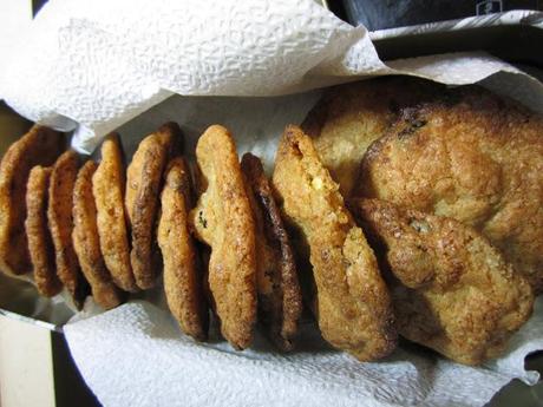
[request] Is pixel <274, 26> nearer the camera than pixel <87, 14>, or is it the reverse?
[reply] pixel <274, 26>
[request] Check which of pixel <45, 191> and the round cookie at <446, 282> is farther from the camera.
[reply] pixel <45, 191>
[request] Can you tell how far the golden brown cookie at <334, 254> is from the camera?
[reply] 24.6 cm
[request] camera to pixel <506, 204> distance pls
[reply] 26.2 cm
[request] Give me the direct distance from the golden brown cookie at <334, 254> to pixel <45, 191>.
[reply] 14.1 cm
